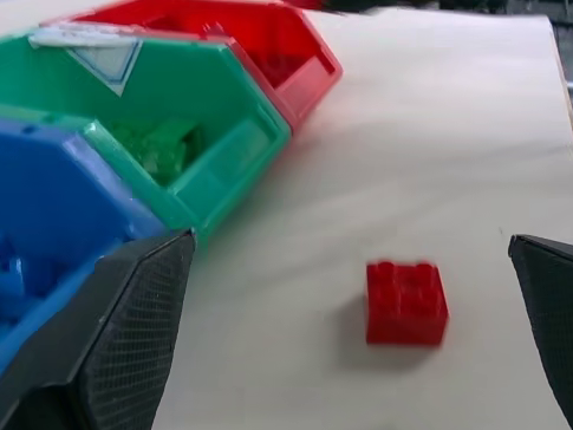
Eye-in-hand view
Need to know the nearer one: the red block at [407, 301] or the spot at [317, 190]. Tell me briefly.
The red block at [407, 301] is in front.

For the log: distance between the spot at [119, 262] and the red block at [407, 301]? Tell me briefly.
Just about 14.0 centimeters.

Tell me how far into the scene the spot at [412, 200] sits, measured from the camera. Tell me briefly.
I'd say 27.5 centimeters.

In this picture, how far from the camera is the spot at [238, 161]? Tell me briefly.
24.6 centimeters or so.

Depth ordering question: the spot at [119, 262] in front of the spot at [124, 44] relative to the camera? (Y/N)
Y.

